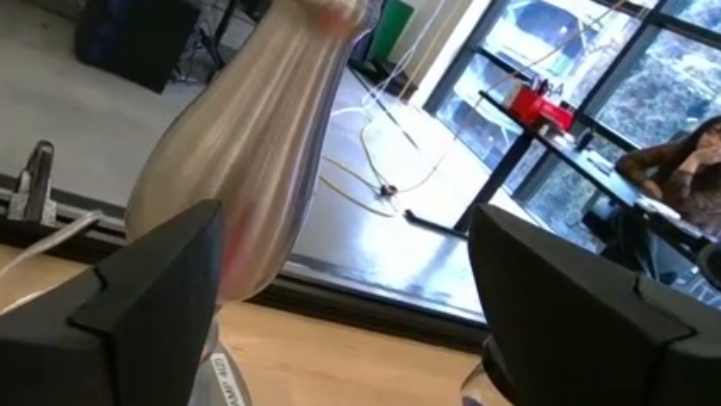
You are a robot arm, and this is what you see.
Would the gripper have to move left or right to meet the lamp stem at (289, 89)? left
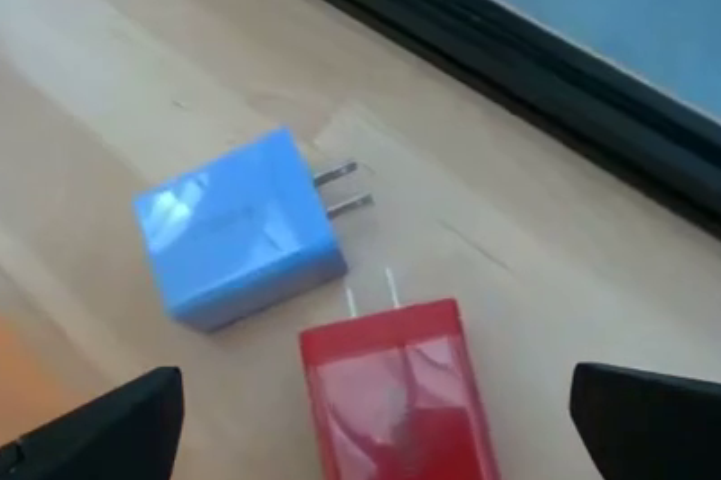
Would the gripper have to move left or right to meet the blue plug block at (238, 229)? left
